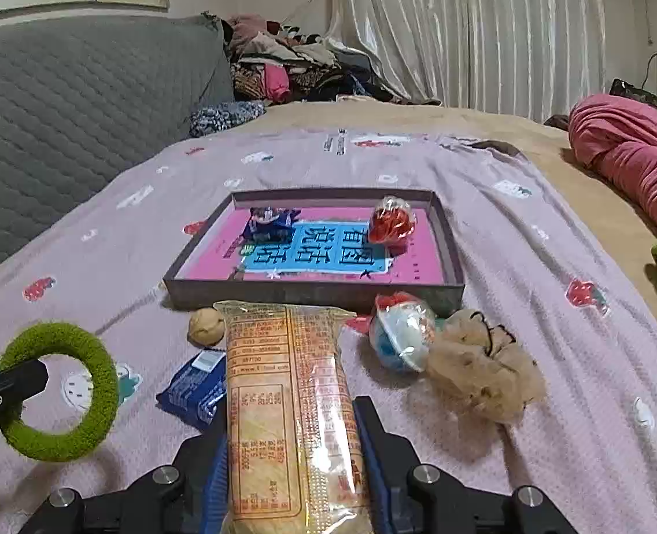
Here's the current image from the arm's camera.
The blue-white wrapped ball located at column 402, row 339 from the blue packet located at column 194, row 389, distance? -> 15.4 cm
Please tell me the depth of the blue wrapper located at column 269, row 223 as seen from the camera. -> 44.1 cm
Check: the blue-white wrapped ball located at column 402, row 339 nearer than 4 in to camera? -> no
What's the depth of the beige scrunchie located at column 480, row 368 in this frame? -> 18.9 cm
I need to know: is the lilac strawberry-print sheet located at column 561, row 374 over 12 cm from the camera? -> yes
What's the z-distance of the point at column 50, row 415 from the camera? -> 21.4 cm
